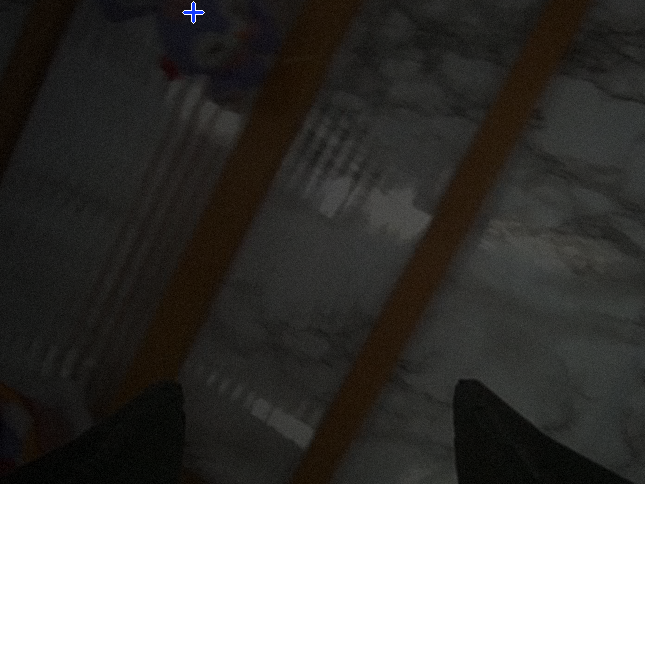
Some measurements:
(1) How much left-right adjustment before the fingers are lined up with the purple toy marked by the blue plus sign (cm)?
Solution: left: 4.2
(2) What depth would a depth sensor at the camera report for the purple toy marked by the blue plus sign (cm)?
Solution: 23.4
